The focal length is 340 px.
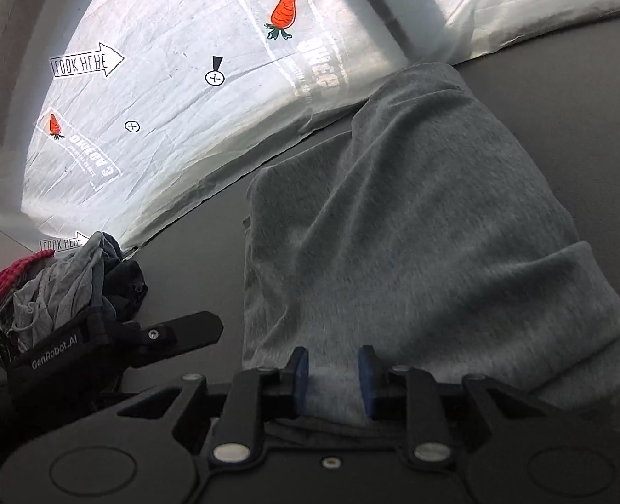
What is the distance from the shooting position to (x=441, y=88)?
0.17 m

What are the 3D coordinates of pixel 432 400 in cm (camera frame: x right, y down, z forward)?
(2.9, 3.6, 7.4)

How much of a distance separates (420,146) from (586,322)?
113mm

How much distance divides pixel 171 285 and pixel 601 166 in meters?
0.52

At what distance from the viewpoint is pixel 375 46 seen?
0.34 m

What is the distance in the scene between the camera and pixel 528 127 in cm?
21.3

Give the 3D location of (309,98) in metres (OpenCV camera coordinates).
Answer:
(-0.004, -0.210, 0.438)

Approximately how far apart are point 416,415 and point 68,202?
820mm

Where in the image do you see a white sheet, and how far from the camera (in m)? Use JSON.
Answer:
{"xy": [167, 101], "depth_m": 0.462}

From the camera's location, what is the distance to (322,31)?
340 millimetres

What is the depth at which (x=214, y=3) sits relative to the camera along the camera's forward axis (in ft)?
1.04

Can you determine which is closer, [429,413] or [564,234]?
[429,413]

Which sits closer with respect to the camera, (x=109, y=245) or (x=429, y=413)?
(x=429, y=413)

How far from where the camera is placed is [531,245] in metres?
0.11

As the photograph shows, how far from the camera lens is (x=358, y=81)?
38.7cm

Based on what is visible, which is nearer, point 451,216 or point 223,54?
point 451,216

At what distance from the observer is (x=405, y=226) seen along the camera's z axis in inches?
6.02

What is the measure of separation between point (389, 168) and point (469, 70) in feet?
0.78
